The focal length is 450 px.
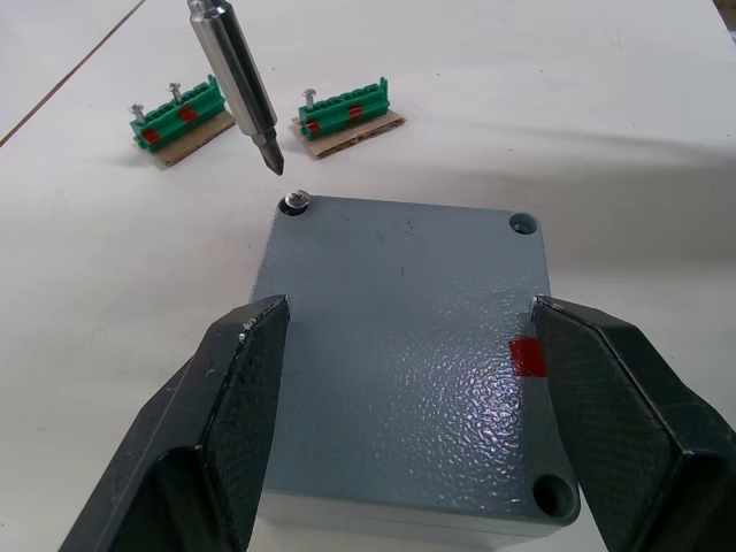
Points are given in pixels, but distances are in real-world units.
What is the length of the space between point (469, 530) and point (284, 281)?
67 mm

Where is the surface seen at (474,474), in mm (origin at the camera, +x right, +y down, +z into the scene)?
(19, 35, 80)

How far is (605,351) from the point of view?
0.222 ft

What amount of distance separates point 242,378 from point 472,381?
0.150 feet

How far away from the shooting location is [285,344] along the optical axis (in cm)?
9.4

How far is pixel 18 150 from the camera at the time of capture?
0.225 m

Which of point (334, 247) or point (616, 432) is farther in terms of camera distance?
point (334, 247)

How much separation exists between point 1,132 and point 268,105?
0.211m

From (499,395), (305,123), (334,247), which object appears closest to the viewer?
(499,395)

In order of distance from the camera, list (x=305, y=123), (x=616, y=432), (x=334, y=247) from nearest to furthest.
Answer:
(x=616, y=432)
(x=334, y=247)
(x=305, y=123)

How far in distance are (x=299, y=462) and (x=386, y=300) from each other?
0.124 feet

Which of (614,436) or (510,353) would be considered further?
(510,353)

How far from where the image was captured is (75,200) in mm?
204

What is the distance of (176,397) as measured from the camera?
0.060 meters

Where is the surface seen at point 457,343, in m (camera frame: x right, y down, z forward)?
(0.018, 0.014, 0.094)

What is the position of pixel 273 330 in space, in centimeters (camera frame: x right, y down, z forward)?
(-1.8, 1.0, 8.5)

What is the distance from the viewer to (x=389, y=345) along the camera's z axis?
3.70 inches

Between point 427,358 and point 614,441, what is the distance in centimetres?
3.7

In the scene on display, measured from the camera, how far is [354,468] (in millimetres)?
80

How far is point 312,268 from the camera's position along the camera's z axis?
0.345 ft

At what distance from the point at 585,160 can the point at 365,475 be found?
7.69 inches

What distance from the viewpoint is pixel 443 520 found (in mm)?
87

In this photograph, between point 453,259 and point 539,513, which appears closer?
point 539,513
